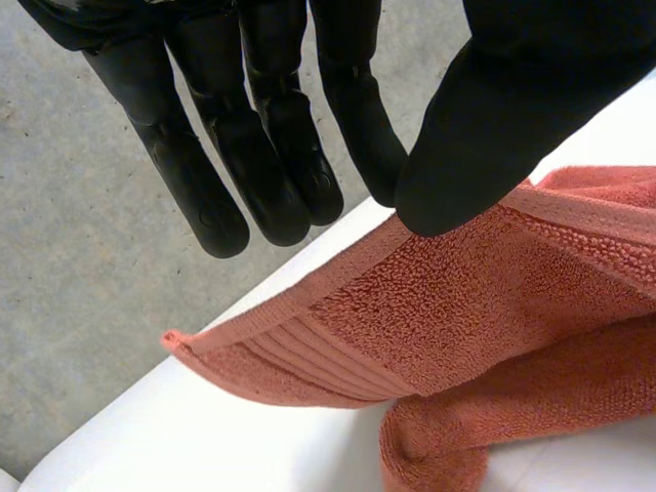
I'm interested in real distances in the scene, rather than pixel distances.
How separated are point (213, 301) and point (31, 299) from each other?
0.835 feet

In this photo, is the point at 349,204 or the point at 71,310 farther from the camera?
the point at 349,204

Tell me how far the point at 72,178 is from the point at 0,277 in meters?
0.166

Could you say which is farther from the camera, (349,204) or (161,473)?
(349,204)

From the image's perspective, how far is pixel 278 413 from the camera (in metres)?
0.357

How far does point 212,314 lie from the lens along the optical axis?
674 millimetres

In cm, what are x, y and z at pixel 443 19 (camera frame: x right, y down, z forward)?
(22.5, -45.3, 78.7)

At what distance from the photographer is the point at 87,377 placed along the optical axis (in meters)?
0.609

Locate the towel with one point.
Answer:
(491, 309)

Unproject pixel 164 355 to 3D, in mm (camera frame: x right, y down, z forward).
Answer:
(-266, 171, 649)

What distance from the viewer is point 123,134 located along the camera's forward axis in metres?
0.590

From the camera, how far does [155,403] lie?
0.528 metres

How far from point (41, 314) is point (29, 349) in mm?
53

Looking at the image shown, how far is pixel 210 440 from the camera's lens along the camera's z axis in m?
0.382

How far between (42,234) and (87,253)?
0.062 m

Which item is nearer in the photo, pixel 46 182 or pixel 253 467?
pixel 253 467

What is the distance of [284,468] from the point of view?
0.299 m

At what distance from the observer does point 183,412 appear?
46.1 cm
